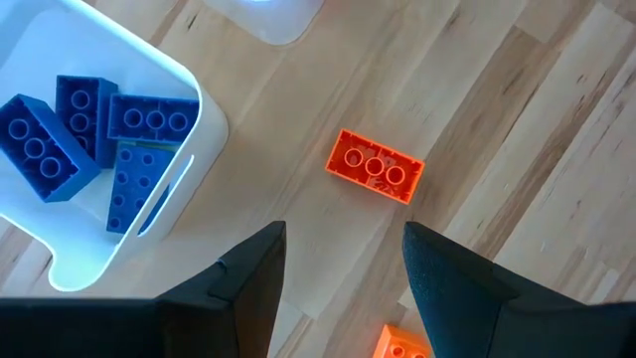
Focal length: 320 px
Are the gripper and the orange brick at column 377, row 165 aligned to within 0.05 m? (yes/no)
Yes.
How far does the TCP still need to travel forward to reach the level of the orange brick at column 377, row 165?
About 13 cm.
